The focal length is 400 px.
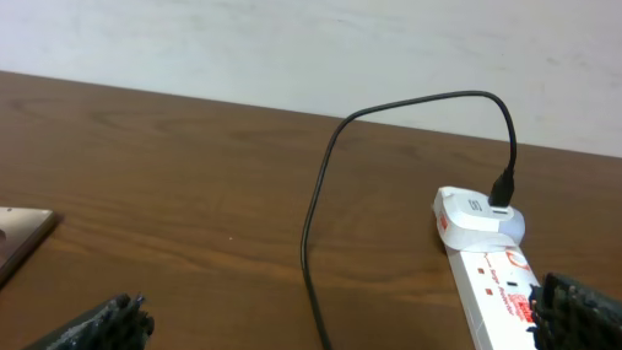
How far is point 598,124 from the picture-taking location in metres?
0.585

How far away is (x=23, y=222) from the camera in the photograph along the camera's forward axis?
338mm

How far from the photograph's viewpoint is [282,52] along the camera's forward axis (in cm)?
57.6

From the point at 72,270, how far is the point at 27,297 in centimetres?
3.3

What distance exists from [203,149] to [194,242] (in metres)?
0.171

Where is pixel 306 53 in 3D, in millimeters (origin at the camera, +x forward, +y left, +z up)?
(574, 6, 175)

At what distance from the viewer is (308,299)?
0.310 meters

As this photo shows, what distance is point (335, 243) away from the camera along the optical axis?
14.49 inches

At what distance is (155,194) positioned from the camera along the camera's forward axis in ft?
1.336

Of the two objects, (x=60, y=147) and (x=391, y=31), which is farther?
(x=391, y=31)

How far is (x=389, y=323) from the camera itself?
0.297m

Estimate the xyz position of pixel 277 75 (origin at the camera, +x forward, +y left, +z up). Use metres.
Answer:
(0.595, 0.048, 0.148)

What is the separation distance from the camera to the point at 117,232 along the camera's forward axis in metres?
0.355

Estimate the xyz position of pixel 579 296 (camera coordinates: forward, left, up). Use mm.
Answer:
(75, -52, -24)

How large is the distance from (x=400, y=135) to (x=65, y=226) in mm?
430

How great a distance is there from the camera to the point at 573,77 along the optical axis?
0.555 metres

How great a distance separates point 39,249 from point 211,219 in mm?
138

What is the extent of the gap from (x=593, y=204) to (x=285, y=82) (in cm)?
44.2

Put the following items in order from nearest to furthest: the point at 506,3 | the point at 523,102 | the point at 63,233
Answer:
the point at 63,233 < the point at 506,3 < the point at 523,102

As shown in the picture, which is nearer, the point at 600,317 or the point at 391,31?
the point at 600,317

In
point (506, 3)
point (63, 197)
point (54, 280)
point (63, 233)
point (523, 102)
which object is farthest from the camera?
point (523, 102)

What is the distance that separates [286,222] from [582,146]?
0.507 meters
